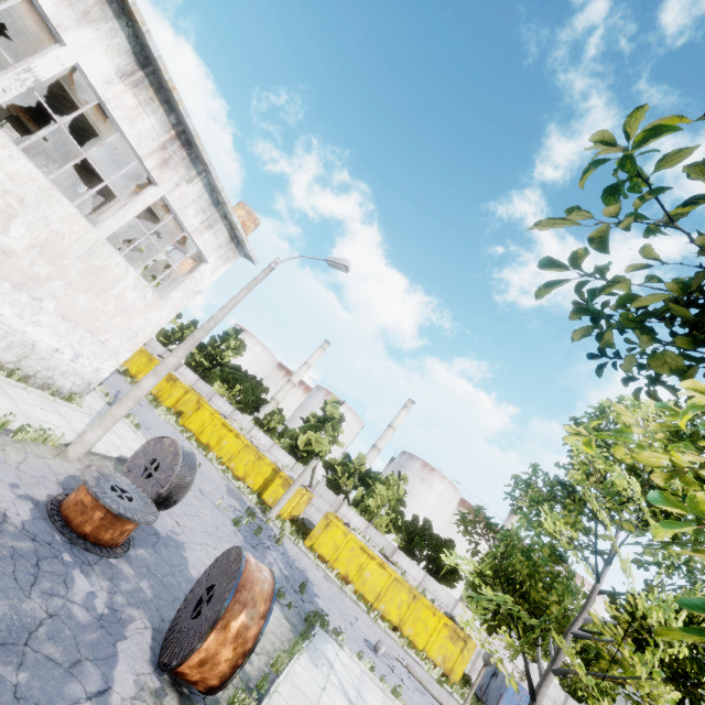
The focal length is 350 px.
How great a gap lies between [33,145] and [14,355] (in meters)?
20.0

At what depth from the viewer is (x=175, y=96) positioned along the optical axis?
11.1m

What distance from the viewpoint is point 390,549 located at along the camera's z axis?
29.8m

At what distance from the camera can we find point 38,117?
885 inches

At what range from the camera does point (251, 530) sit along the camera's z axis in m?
17.7

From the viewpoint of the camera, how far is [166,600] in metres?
7.80

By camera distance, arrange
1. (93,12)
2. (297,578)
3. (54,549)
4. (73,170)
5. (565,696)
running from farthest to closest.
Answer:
1. (565,696)
2. (73,170)
3. (297,578)
4. (93,12)
5. (54,549)

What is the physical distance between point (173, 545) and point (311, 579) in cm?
1018

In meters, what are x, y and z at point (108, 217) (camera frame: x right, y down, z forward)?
(-8.30, -4.59, 11.98)

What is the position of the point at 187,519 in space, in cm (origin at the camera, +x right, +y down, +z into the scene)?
(-596, 604, 1277)

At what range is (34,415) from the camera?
10.9 meters

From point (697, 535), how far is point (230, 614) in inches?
397

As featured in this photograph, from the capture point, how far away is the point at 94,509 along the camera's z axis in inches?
297

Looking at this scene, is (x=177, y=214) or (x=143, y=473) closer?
(x=143, y=473)

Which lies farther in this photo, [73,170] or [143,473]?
[73,170]

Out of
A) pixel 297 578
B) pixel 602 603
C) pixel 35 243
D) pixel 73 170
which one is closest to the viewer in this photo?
pixel 35 243

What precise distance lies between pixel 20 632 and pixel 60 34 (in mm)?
12681

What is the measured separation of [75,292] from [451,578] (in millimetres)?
34885

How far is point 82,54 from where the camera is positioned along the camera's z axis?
30.4 feet

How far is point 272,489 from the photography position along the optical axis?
25703 mm

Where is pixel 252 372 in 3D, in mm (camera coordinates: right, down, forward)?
(-21441, 4383, 75812)

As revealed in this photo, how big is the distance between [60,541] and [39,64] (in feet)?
36.8

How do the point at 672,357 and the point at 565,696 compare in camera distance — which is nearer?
the point at 672,357
